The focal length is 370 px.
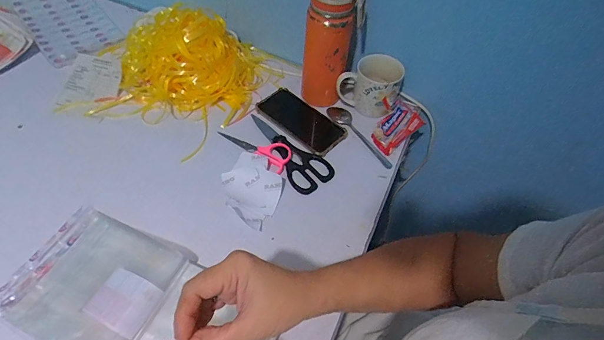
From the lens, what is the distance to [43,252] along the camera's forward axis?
1.654 ft

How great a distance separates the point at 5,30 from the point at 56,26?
9.1 centimetres

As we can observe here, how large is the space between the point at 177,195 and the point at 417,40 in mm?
453

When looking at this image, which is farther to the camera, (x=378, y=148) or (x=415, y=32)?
(x=378, y=148)

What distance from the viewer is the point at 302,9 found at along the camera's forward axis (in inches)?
27.58

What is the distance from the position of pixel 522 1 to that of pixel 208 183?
1.563ft

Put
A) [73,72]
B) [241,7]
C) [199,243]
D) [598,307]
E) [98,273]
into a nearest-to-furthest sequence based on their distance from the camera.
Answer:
[598,307] → [98,273] → [199,243] → [73,72] → [241,7]

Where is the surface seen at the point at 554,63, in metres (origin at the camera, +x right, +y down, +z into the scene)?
(0.342, -0.145, 0.496)

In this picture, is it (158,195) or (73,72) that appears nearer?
(158,195)

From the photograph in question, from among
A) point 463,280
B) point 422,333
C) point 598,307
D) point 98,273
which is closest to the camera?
point 598,307

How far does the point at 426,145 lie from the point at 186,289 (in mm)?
661

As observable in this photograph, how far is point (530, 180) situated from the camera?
2.662 ft

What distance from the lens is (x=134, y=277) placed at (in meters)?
0.449

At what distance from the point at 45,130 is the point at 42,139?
19 mm

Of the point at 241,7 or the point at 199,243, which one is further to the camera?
the point at 241,7

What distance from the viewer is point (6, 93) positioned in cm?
67.5

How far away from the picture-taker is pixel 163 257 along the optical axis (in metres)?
0.495

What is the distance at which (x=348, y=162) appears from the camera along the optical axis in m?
0.630

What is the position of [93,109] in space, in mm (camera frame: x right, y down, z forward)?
(-383, -111, 673)

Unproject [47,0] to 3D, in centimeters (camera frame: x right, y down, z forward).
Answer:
(-58.0, -38.8, 83.6)

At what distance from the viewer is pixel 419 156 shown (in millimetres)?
864

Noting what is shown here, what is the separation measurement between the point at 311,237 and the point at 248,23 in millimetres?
518

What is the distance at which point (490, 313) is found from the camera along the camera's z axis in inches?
11.26
